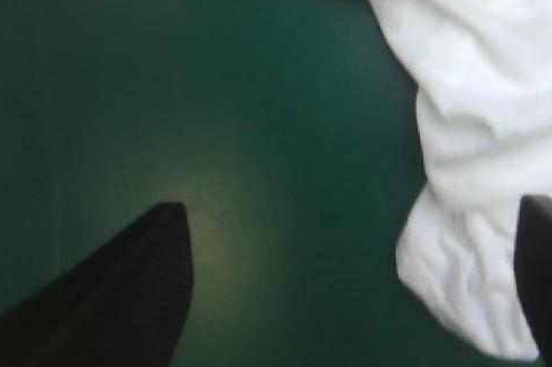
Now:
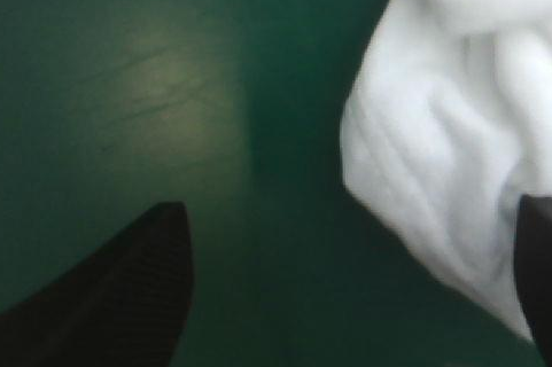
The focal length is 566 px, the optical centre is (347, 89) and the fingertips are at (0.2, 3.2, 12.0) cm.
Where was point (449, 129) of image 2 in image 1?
[445, 250]
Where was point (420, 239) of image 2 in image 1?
[434, 300]
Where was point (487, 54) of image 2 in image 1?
[462, 219]
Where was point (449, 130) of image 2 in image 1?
[445, 251]
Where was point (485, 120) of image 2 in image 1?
[460, 247]
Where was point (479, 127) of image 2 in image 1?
[458, 250]
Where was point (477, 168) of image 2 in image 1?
[458, 268]
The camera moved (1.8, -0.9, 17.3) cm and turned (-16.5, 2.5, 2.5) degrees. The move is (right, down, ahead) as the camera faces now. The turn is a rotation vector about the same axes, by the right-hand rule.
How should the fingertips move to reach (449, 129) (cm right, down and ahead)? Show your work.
Match in image 1: (445, 250)
Lens distortion: too large to triangulate
Depth ≈ 12.1 cm
Right of the camera = (x − centre x) × depth / focal length = (449 − 347) × 12.1 / 566 = 2.2 cm
Down from the camera = (y − centre y) × depth / focal length = (129 − 89) × 12.1 / 566 = 0.9 cm
From the fingertips = (right, down, depth) − fingertips = (2.2, 0.9, 12.1) − (0.2, 3.2, 12.0) = (2.0, -2.3, 0.1) cm
Between the fingers? no
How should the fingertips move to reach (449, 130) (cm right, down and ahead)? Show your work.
Match in image 1: (445, 251)
Lens distortion: too large to triangulate
Depth ≈ 12.1 cm
Right of the camera = (x − centre x) × depth / focal length = (449 − 347) × 12.1 / 566 = 2.2 cm
Down from the camera = (y − centre y) × depth / focal length = (130 − 89) × 12.1 / 566 = 0.9 cm
From the fingertips = (right, down, depth) − fingertips = (2.2, 0.9, 12.1) − (0.2, 3.2, 12.0) = (2.0, -2.3, 0.1) cm
Between the fingers? no
